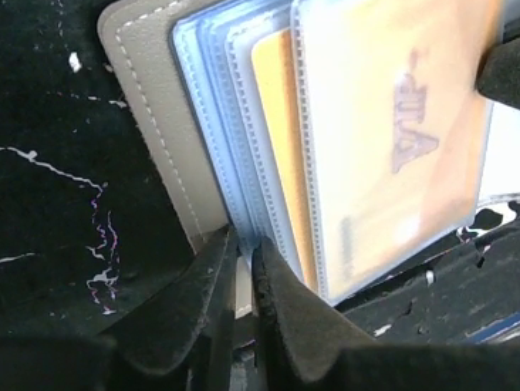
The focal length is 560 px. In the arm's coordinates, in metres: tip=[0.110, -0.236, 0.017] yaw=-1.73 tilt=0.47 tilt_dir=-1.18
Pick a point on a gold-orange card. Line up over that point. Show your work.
Gold-orange card: at (392, 115)
Going straight down, the gripper lands at: (234, 232)
Offset right in the picture ≈ 0.032 m
Offset up in the picture ≈ 0.040 m
Picture right, in the arm's axes = (cos(yaw), sin(yaw)) = (cos(-1.73), sin(-1.73)) = (-0.159, -0.987)
Picture up, in the arm's axes = (-sin(yaw), cos(yaw)) = (0.987, -0.159)
Move = offset right * picture right + offset up * picture up = 0.032 * (-0.159, -0.987) + 0.040 * (0.987, -0.159) = (0.034, -0.038) m
Goal = tip + move = (0.110, -0.236) + (0.034, -0.038) = (0.144, -0.274) m
Length of the move = sqrt(0.034^2 + (-0.038)^2) = 0.051 m
Lined up to begin with (within 0.02 m)? 0.051 >= 0.02, so no
